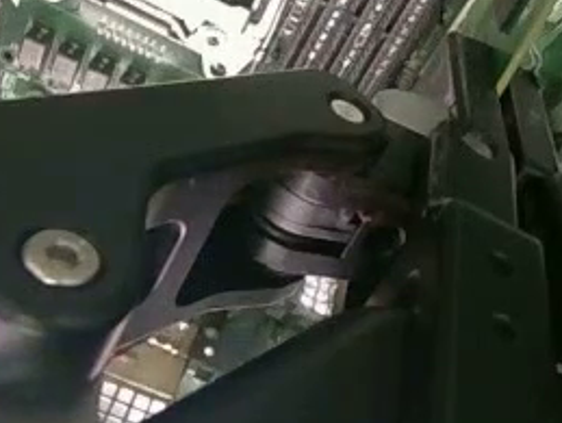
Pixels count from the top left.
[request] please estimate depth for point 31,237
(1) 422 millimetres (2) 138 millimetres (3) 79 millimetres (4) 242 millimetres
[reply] (3) 79 millimetres
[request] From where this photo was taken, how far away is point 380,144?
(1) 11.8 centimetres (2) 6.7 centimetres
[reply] (1) 11.8 centimetres
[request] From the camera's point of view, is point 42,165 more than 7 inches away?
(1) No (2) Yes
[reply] (1) No
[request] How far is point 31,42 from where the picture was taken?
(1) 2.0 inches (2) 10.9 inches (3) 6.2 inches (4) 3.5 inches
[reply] (2) 10.9 inches
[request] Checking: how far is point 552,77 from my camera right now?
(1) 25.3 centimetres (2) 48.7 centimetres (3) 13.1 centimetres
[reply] (1) 25.3 centimetres
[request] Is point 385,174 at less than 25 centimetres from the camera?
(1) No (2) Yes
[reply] (2) Yes
